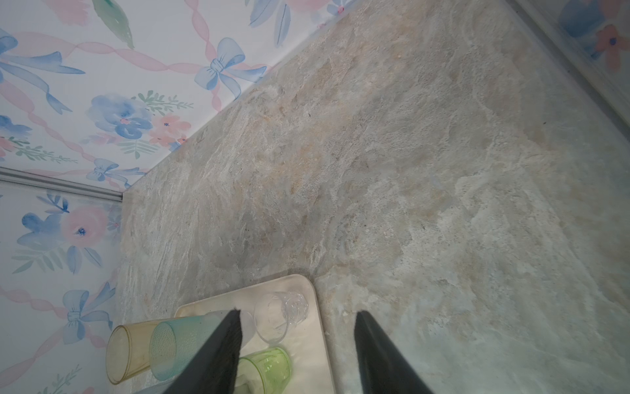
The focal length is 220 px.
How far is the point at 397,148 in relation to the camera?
34.8cm

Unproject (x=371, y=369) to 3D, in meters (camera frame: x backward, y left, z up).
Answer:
(-0.078, -0.025, -0.057)

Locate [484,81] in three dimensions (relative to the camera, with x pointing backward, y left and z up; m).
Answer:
(-0.306, -0.254, 0.150)

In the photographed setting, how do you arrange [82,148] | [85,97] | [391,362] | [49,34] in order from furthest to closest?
[82,148] → [85,97] → [49,34] → [391,362]

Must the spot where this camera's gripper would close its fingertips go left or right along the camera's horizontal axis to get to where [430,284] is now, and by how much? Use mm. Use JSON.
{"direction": "right", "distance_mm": 170}

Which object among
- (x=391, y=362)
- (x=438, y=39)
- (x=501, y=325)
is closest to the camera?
(x=391, y=362)

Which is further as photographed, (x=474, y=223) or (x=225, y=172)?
(x=225, y=172)

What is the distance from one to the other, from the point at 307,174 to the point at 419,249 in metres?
0.224

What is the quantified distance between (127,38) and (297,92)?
1.166 ft

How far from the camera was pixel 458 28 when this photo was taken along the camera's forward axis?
0.337m

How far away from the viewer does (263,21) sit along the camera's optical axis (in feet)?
1.539

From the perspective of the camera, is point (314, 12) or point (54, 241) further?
point (54, 241)

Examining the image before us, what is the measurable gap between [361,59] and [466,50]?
0.541 ft

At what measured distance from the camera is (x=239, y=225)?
497 mm

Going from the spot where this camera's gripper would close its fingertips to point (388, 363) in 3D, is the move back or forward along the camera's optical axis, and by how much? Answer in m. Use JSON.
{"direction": "back", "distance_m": 0.030}

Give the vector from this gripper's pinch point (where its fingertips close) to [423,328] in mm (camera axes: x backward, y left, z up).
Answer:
(-191, -158, -108)

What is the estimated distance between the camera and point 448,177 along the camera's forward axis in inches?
11.97

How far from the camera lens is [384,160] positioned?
1.166 feet

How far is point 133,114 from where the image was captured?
0.589 meters

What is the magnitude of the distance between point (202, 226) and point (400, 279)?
18.41 inches

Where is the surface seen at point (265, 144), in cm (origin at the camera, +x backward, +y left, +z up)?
(-50.5, 8.1, 11.1)

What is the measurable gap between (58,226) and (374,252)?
98.8 centimetres

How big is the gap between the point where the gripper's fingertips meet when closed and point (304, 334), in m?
0.315

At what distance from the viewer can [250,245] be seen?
1.539 feet

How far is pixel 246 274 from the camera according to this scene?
1.505ft

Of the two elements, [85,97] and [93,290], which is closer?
[85,97]

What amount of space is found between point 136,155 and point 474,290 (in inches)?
35.49
